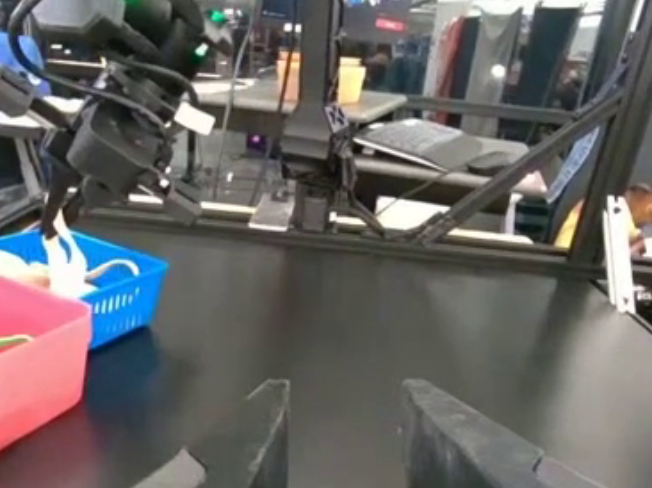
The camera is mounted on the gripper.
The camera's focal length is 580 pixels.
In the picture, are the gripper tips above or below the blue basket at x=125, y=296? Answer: Below.
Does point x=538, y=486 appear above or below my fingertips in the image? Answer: Below.
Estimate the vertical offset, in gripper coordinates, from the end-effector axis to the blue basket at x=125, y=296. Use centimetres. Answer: Down by 9.9 centimetres.
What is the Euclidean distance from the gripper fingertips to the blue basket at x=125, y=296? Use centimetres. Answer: Approx. 39.4 centimetres.
